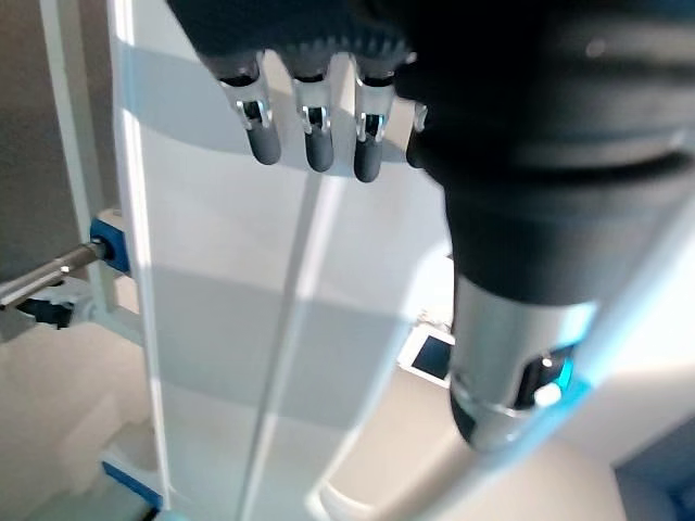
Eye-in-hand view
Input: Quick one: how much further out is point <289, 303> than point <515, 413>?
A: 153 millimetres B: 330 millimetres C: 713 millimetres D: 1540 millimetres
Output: A
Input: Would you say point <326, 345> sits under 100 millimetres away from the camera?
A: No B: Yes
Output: A
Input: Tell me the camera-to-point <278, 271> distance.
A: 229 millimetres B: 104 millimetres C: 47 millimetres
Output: A
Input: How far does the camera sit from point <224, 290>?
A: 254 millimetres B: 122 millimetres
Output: A
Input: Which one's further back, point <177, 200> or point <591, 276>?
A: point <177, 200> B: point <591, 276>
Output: A
